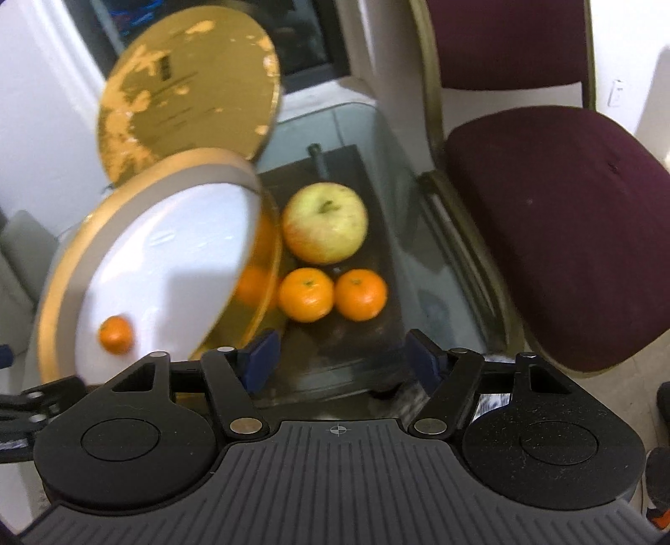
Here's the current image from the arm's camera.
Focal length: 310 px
If the gripper drifted off the yellow apple and ended up over the round gold lid, which way did it drift, right or left? -> left
If a detector's box slid from the yellow apple onto the round gold lid by mistake, did it slide left or right? -> left
Scanning the photo bottom row first and moving up, which gets encountered earlier, the yellow apple or the round gold lid? -> the yellow apple
